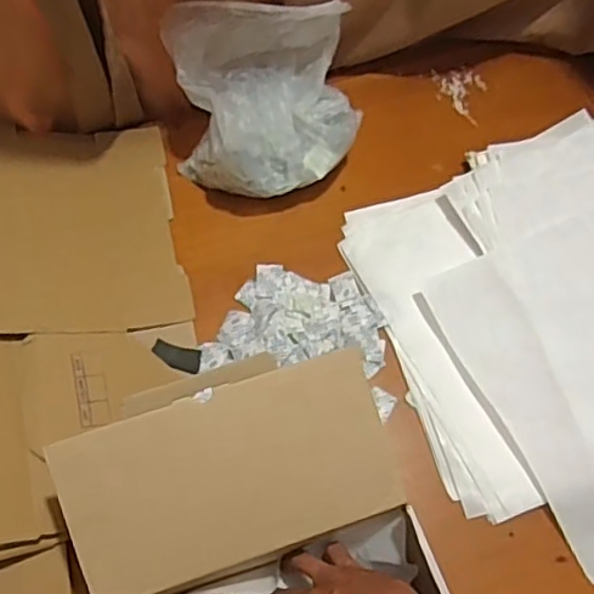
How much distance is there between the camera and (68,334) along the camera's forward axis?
722mm

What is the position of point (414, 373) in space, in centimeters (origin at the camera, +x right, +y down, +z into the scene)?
(12.3, 8.3, 74.9)

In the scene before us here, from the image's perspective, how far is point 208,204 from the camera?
32.87 inches

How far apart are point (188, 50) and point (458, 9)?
32.8cm

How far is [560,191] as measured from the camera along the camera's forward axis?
2.836 ft

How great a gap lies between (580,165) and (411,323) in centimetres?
29.4

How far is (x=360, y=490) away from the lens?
1.946 ft

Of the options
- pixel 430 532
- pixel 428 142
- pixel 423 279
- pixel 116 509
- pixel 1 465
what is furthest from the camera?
pixel 428 142

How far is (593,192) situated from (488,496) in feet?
1.28

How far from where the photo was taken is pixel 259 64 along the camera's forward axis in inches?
31.97

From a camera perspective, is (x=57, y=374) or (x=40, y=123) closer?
(x=57, y=374)

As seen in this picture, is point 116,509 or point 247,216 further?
point 247,216

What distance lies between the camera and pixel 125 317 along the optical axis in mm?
755

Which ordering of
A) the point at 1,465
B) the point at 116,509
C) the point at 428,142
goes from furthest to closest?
1. the point at 428,142
2. the point at 1,465
3. the point at 116,509

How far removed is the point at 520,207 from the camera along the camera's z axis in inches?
33.08

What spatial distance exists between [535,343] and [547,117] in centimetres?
30.6

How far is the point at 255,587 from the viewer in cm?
62.2

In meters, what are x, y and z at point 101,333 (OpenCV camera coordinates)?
(-0.212, 0.040, 0.736)

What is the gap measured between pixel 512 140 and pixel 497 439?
1.237 feet

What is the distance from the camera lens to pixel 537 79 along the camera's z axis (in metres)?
0.93

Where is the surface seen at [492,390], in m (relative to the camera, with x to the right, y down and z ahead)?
(0.198, 0.098, 0.730)

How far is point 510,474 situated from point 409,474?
98mm

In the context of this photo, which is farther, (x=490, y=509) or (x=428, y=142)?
(x=428, y=142)
